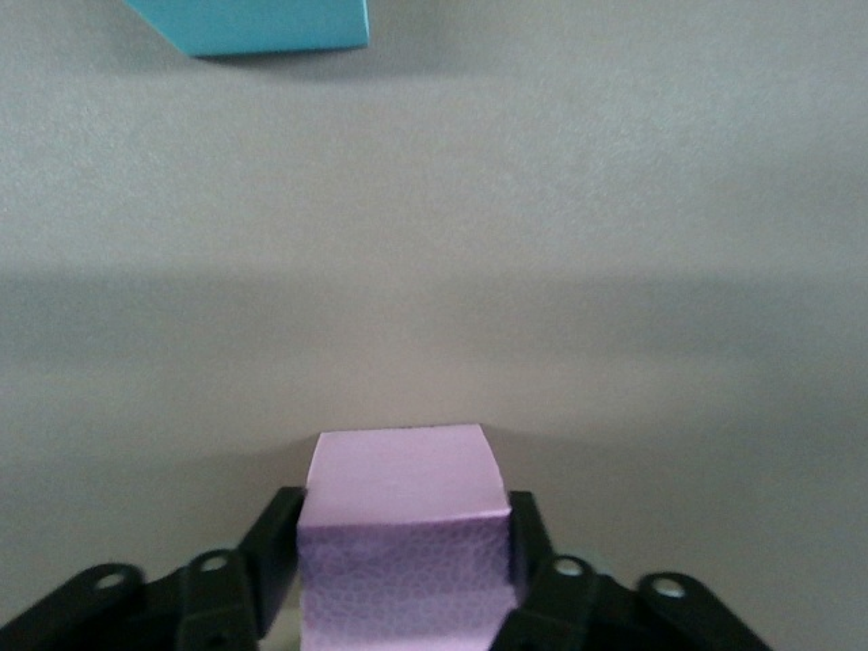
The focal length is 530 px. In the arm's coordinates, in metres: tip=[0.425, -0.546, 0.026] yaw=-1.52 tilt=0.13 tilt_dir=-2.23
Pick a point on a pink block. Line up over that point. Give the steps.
Pink block: at (403, 521)
Spot straight below the gripper: (405, 530)
Gap right in the picture ≈ -0.001 m
Gap up in the picture ≈ 0.021 m
Picture right, in the arm's axes = (cos(yaw), sin(yaw)) = (cos(-1.52), sin(-1.52)) = (0.051, -0.999)
Picture up, in the arm's axes = (-sin(yaw), cos(yaw)) = (0.999, 0.051)
Move = gap right × picture right + gap up × picture up = -0.001 × (0.051, -0.999) + 0.021 × (0.999, 0.051) = (0.021, 0.002) m
Target = tip + move = (0.425, -0.546) + (0.021, 0.002) = (0.446, -0.544) m
Length of the move = √(0.021² + 0.002²) = 0.021 m
Lined up before moving (within 0.02 m)? 0.021 ≥ 0.02, so no
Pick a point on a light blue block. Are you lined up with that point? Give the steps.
Light blue block: at (259, 25)
Spot straight below the gripper: (405, 530)
Gap right in the picture ≈ -0.036 m
Gap up in the picture ≈ 0.152 m
Picture right, in the arm's axes = (cos(yaw), sin(yaw)) = (cos(-1.52), sin(-1.52)) = (0.051, -0.999)
Picture up, in the arm's axes = (-sin(yaw), cos(yaw)) = (0.999, 0.051)
Move = gap right × picture right + gap up × picture up = -0.036 × (0.051, -0.999) + 0.152 × (0.999, 0.051) = (0.150, 0.044) m
Target = tip + move = (0.425, -0.546) + (0.150, 0.044) = (0.575, -0.502) m
Length of the move = √(0.150² + 0.044²) = 0.156 m
Lined up (within 0.02 m)? 0.156 ≥ 0.02, so no
